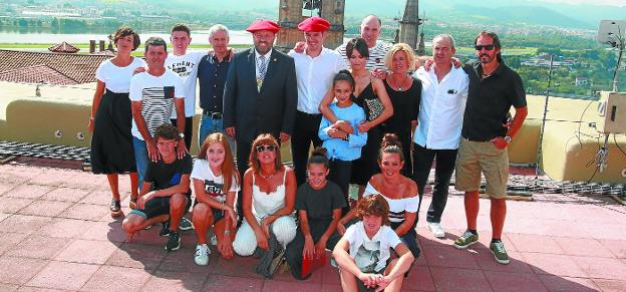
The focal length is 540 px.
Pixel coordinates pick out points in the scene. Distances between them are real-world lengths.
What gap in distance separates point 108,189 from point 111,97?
52.2 inches

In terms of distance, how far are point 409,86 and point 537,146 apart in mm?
4627

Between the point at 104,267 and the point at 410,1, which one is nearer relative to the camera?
the point at 104,267

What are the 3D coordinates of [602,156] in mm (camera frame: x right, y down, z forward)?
(3485, 121, 6539)

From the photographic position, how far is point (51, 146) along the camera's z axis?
7.33 meters

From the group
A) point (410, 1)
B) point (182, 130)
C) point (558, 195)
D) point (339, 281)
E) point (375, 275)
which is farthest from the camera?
point (410, 1)

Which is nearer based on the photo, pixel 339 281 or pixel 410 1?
pixel 339 281

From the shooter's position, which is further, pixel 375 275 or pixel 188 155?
pixel 188 155

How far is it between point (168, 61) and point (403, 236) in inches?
100

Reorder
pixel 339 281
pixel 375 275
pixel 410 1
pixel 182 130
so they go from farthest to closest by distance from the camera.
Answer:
1. pixel 410 1
2. pixel 182 130
3. pixel 339 281
4. pixel 375 275

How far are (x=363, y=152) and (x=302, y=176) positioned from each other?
1.99 feet

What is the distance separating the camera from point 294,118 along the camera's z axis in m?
4.49

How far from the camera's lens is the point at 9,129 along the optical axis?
751 cm

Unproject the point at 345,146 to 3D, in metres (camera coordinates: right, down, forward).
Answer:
(0.26, 0.00, 4.30)

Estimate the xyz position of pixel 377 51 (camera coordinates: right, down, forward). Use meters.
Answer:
(0.56, -0.82, 4.74)

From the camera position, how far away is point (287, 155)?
7418 millimetres

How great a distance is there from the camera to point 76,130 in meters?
7.40

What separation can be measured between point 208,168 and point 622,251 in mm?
3638

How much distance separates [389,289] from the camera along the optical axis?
3.34m

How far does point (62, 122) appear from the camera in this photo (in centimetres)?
741

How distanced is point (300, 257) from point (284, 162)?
3628 mm

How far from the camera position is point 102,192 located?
561cm

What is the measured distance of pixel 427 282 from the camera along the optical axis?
399cm
